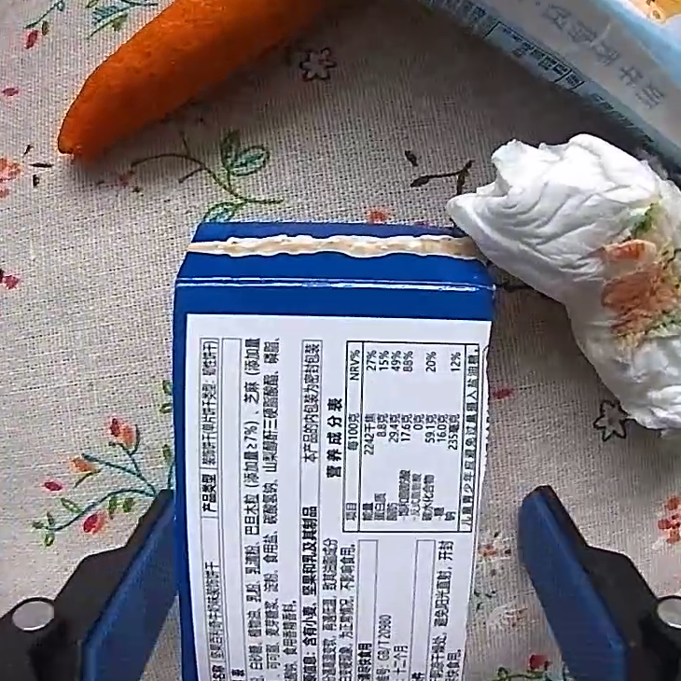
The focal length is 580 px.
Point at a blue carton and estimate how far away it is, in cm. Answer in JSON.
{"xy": [328, 383], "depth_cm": 9.9}
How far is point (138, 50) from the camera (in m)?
0.10
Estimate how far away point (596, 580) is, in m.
0.08
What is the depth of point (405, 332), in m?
0.10
